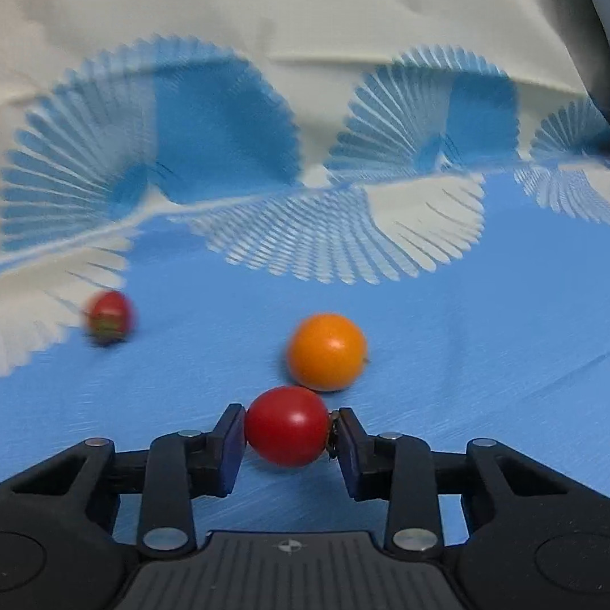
Width of the orange near (x=328, y=350) please.
Answer:
1.5 inches wide.
Which has the larger depth value, the orange near (x=328, y=350) or the smooth round red fruit near (x=287, y=424)?
Answer:
The orange, I'd say.
